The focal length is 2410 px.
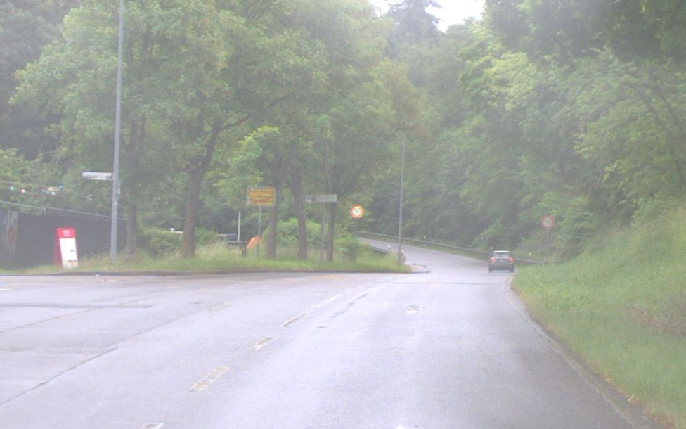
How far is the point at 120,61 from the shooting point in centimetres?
6808

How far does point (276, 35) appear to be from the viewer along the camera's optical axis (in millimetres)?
77400

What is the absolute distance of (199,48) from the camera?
7068 centimetres

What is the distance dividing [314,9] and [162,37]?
33.2ft

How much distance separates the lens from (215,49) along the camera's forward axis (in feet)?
232

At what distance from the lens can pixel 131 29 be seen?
254ft

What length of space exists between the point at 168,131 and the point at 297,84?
249 inches

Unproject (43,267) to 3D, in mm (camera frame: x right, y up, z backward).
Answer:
(-9301, -1628, -74727)

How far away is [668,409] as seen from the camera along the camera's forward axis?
60.2 feet

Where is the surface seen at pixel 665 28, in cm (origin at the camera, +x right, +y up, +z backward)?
(463, 266, -3462)

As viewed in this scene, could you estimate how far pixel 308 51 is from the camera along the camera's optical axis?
256 feet

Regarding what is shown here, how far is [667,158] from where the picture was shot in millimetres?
62019

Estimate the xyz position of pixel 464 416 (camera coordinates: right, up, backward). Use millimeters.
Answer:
(894, -1472, -17627)

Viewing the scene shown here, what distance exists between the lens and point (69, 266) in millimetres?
64368
